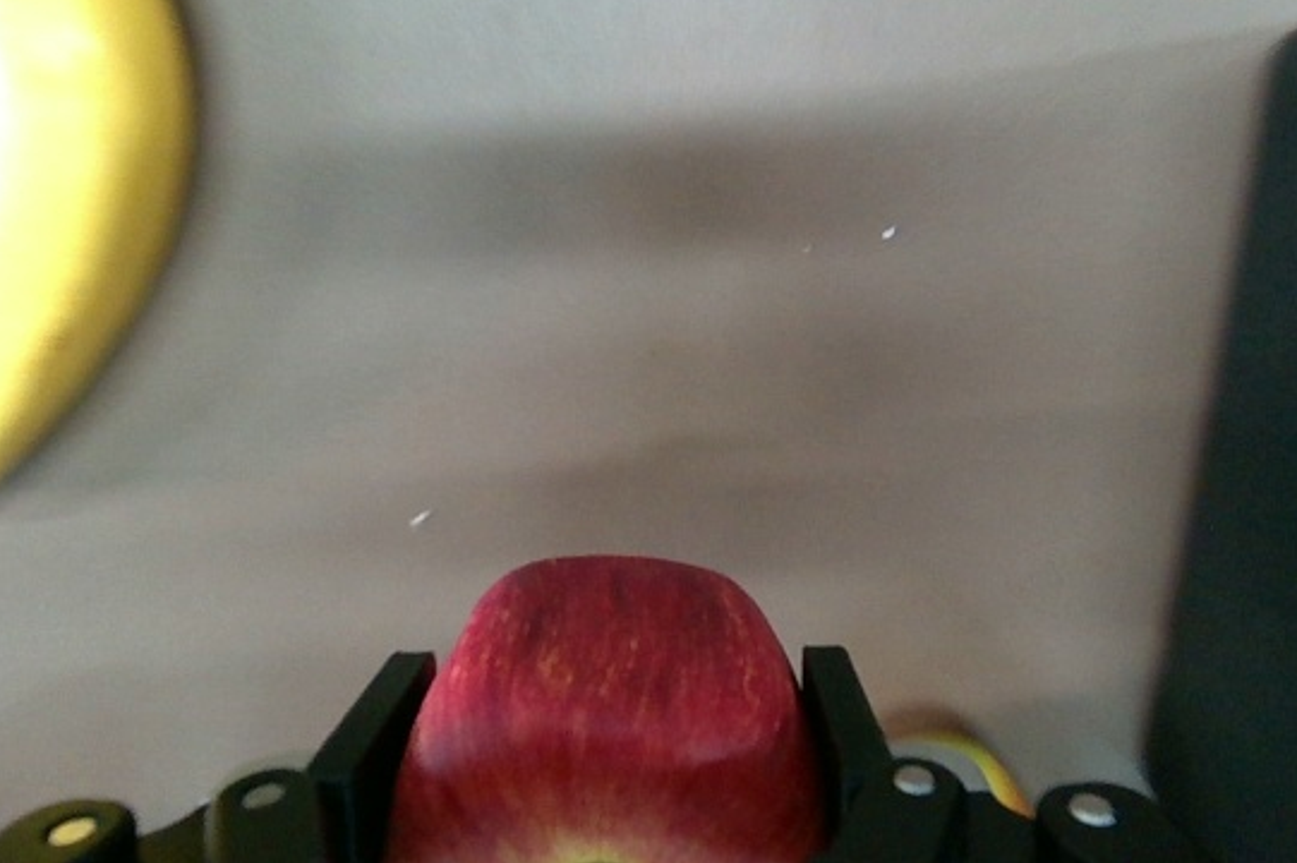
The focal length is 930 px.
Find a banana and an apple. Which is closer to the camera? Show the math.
Banana: at (56, 202), depth ≈ 18.6 cm
Apple: at (610, 749), depth ≈ 11.8 cm
Depths: 11.8 < 18.6
Answer: apple
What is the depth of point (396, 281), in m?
0.224
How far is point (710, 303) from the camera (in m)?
0.226
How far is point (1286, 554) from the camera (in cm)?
20.9
